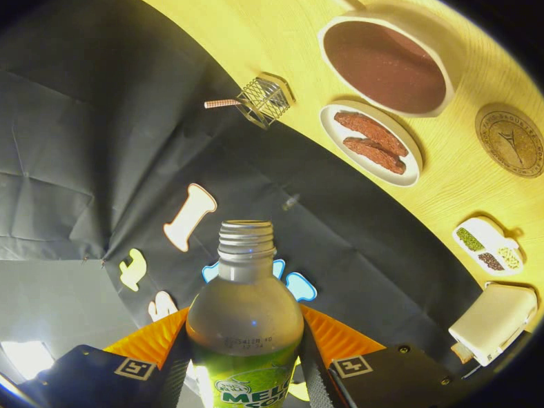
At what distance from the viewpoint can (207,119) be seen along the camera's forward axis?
816 millimetres

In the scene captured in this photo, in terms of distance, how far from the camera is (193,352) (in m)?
0.09

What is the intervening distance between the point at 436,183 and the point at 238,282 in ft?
1.00

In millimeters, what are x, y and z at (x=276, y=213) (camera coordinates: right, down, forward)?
(14, 32, 667)

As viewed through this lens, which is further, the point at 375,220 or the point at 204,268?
the point at 204,268

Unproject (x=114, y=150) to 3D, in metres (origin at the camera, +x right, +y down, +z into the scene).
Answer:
(-0.587, -0.246, 0.687)

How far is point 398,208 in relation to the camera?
51.4 centimetres

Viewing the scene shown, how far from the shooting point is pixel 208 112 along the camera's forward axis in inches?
31.62

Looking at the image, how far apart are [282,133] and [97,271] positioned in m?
1.41

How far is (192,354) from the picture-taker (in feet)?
0.30

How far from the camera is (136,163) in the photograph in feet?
2.64

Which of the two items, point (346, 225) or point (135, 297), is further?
point (135, 297)

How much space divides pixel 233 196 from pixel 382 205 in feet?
1.52

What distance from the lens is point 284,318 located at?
95 millimetres

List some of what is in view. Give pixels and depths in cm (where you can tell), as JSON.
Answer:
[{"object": "round coaster", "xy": [511, 140]}, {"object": "bottle", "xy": [244, 326], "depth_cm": 8.6}, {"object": "cup", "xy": [387, 61]}, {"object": "table", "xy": [225, 23]}]

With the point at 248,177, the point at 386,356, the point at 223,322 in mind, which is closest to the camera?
the point at 386,356

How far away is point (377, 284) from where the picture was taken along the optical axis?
50.1cm

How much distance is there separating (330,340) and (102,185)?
40.18 inches
